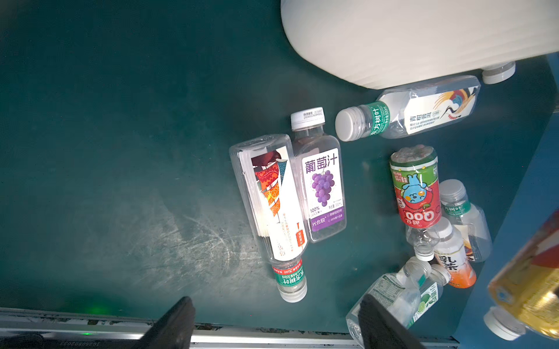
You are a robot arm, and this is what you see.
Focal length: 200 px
Quick one: depth of the purple grape bottle at pixel (323, 187)? In mm, please. 247 mm
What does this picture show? Several plastic bottles and a couple of cans are scattered on a dark green surface, with a large white object at the top and dark gripper tips at the bottom edge.
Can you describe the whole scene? Clear plastic bottles with colourful labels lie on a dark green, scuffed surface, two of them side by side near the middle and more clustered on the right along with a red and green can. A smooth white object reaches in from the top, and part of a gold and red can shows at the right edge. Two dark gripper tips stick up from the bottom, in front of a pale metal edge.
